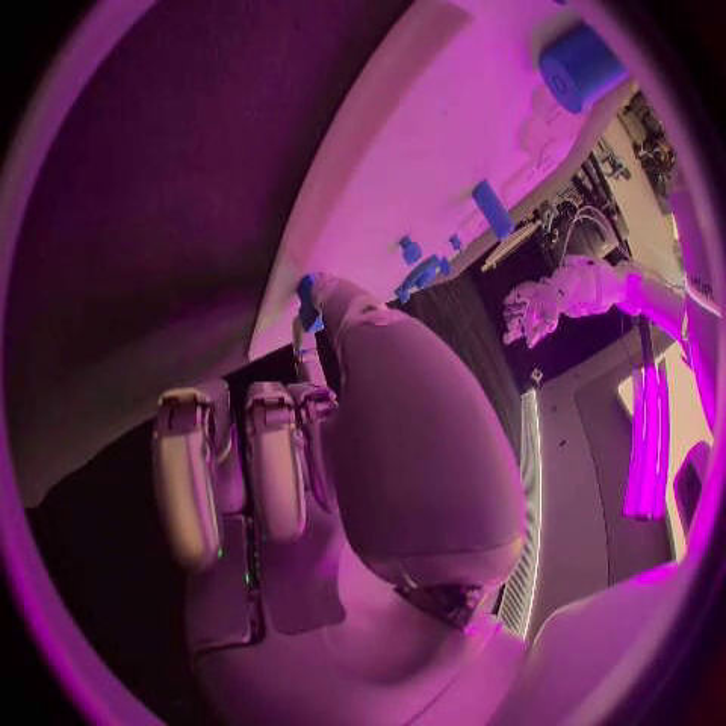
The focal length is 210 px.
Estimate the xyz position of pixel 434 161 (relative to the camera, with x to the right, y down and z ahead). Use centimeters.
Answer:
(3.6, -7.6, 7.4)

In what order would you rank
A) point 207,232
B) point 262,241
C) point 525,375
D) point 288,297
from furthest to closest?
point 525,375 → point 288,297 → point 262,241 → point 207,232

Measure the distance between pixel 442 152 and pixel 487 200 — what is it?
0.073 m

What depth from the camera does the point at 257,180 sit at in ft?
0.201

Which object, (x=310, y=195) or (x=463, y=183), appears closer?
(x=310, y=195)

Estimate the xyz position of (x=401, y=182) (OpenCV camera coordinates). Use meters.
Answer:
(0.020, -0.066, 0.078)

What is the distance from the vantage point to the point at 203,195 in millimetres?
51

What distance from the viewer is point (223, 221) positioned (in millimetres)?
65

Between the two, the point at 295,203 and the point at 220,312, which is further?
the point at 220,312

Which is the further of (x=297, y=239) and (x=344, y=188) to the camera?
(x=297, y=239)

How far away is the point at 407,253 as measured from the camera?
0.417 ft

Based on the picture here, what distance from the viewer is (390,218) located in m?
0.102

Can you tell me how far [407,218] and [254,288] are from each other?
3.93 inches

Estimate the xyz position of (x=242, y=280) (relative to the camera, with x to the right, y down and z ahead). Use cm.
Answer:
(-6.5, -3.7, 10.0)

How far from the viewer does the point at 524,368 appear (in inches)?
89.97

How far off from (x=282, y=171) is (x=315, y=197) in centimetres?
1.7

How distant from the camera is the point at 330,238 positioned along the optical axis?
0.089 metres

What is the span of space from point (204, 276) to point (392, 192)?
0.096 metres

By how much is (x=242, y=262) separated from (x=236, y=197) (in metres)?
0.033

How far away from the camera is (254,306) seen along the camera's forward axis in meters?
0.126

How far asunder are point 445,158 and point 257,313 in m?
0.139

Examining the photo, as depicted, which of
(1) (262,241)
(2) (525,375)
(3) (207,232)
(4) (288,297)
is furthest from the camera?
(2) (525,375)

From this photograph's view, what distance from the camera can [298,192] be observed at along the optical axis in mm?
78
